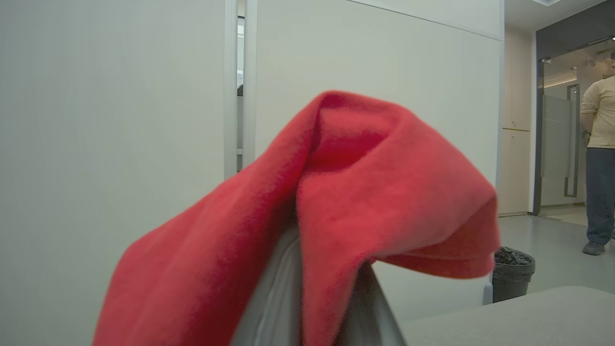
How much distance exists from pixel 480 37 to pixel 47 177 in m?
1.588

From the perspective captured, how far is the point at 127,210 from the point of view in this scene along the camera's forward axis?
619mm

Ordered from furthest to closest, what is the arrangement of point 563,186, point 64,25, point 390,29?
point 563,186, point 390,29, point 64,25

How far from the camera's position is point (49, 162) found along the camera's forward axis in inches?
22.10

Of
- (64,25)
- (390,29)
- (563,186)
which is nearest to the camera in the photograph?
(64,25)

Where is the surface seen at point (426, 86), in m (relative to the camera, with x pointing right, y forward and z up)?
(0.463, 0.934, 0.337)

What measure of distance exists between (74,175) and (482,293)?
1.458 metres

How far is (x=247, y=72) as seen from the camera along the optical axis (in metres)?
0.709

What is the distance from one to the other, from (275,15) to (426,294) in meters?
1.099

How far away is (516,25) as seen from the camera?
3.576m

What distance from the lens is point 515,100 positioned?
3578 millimetres

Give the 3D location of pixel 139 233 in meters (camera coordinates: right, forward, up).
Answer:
(-0.440, 0.628, -0.157)

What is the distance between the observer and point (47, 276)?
0.567 meters

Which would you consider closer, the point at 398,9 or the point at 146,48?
the point at 146,48

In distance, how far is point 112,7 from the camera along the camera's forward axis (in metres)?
0.587

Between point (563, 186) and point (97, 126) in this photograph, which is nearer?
point (97, 126)

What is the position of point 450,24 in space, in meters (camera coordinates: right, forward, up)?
(0.588, 0.973, 0.614)

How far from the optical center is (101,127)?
0.593 m

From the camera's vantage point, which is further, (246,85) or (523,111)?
(523,111)

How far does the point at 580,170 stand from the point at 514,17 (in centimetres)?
253.3

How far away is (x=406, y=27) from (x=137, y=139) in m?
0.984

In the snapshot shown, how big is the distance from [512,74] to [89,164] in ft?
16.206

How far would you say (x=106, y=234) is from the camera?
60.5 cm
